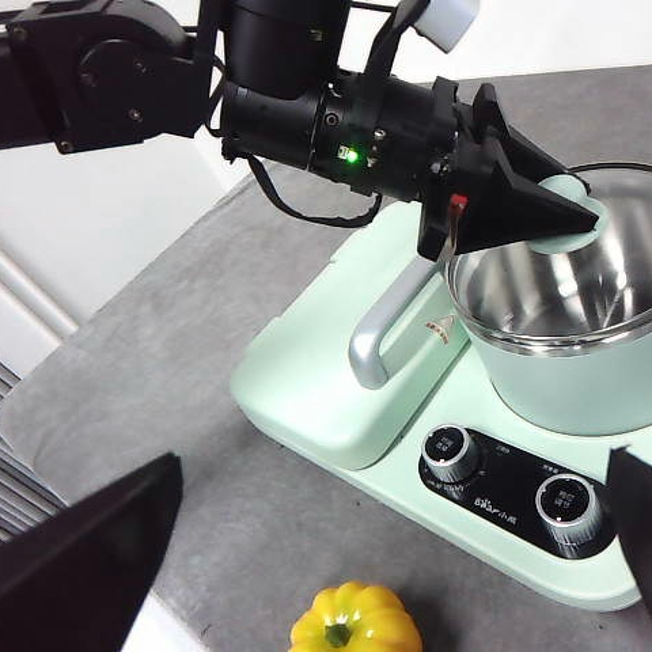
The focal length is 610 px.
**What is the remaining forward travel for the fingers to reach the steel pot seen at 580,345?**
19.4 centimeters in the pointing direction.

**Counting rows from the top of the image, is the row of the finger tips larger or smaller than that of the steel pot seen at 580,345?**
The row number is larger for the finger tips.

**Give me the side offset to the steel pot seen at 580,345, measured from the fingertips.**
9.8 centimeters to the right, approximately.

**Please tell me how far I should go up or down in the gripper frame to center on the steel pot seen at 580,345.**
It's 5.6 centimeters down in the gripper's frame.

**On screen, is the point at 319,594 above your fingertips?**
No.

